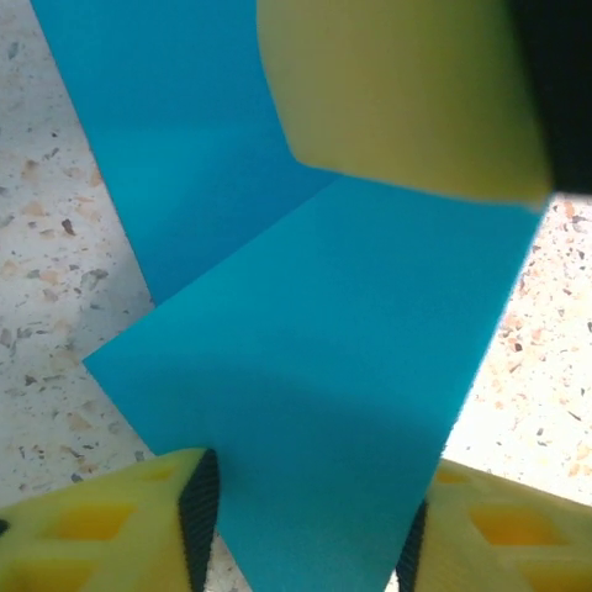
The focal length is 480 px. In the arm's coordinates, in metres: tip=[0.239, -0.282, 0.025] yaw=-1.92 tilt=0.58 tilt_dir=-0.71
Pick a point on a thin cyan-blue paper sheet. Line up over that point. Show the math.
Thin cyan-blue paper sheet: pixel (327, 444)
Spot straight below the gripper: (302, 471)
Error right in the image ≈ 0.001 m
Error up in the image ≈ 0.009 m
Image right, in the arm's axes = (cos(yaw), sin(yaw)) = (cos(-1.92), sin(-1.92)) = (-0.342, -0.940)
Image up, in the arm's axes = (-sin(yaw), cos(yaw)) = (0.940, -0.342)
Move = error right × image right + error up × image up = 0.001 × (-0.342, -0.940) + 0.009 × (0.940, -0.342) = (0.008, -0.004) m
New position = tip + move = (0.239, -0.282) + (0.008, -0.004) = (0.247, -0.286) m
Distance to move = √(0.008² + (-0.004)²) = 0.009 m
Lined up already (within 0.02 m)? 0.009 < 0.02, so yes
